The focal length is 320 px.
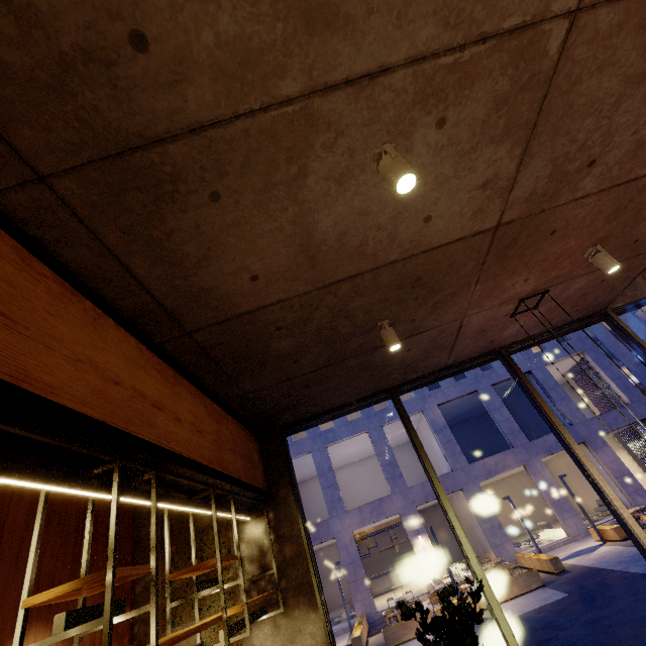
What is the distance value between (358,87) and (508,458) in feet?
75.2

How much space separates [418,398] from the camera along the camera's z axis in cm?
2234

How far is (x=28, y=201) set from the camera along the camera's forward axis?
1702 millimetres

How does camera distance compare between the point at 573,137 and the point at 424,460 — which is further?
the point at 424,460

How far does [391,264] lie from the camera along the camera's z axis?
2.98 metres

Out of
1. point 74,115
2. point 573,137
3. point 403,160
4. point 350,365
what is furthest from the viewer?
point 350,365

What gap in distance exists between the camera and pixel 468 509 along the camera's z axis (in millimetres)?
19344

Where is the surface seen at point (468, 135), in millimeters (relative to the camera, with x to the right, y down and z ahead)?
(986, -1266, 2184)

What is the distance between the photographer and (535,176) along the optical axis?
8.73ft

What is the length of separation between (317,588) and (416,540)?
17.2 meters

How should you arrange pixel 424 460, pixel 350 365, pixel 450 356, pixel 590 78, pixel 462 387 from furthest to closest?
pixel 462 387
pixel 450 356
pixel 424 460
pixel 350 365
pixel 590 78

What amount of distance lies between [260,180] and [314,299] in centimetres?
127

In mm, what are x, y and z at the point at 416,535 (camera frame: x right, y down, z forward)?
(5235, 11913, 18109)

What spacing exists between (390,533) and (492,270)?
90.0 feet

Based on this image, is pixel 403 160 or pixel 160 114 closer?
pixel 160 114

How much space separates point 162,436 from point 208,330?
939 millimetres

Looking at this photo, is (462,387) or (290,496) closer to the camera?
(290,496)

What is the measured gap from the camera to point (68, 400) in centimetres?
177

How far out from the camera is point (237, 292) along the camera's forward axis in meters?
2.67

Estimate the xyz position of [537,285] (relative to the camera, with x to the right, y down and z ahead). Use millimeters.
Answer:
(2765, -488, 4164)

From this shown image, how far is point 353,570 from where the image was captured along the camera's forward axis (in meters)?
17.7

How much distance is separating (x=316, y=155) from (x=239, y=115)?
1.62ft

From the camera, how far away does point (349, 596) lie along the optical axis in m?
23.3
